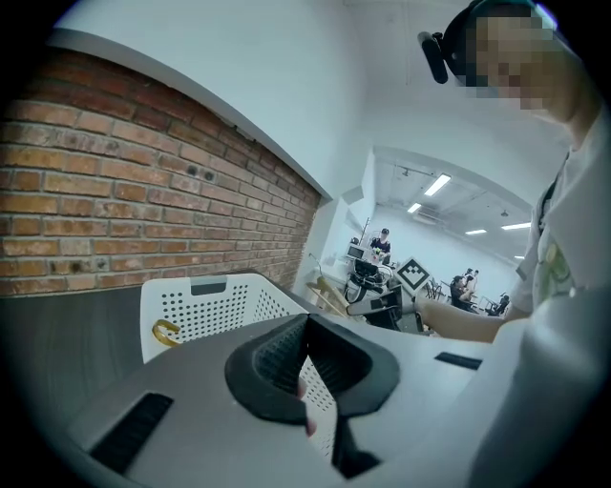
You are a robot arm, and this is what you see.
Please tell me whether the spot at pixel (421, 241) or the spot at pixel (291, 265) is farther from the camera.
a) the spot at pixel (291, 265)
b) the spot at pixel (421, 241)
Answer:
b
The spot at pixel (406, 203): how much farther than the spot at pixel (418, 299)?
a) 7.92 m
b) 4.65 m
c) 13.48 m
Answer:
b
Can you tell if the spot at pixel (292, 295) is closer to the camera than the spot at pixel (406, 129)?
a) Yes
b) No
Answer:
a
How far off is the spot at pixel (355, 192) from whoever took this picture?
a) 1.38 m
b) 6.11 m
c) 2.91 m
Answer:
a
How far is the spot at pixel (406, 129) away from the spot at pixel (292, 295)?
a) 1.14 m
b) 1.90 m
c) 0.68 m
Answer:
b
Estimate how far the spot at pixel (291, 265) lies from the spot at pixel (418, 299) in the physical scene.
a) 1.19 m
b) 0.75 m
Answer:
a
What is the Euclidean distance between the spot at pixel (355, 192) and the spot at pixel (421, 241)?
a) 2.57 m
b) 5.47 m
Answer:
b
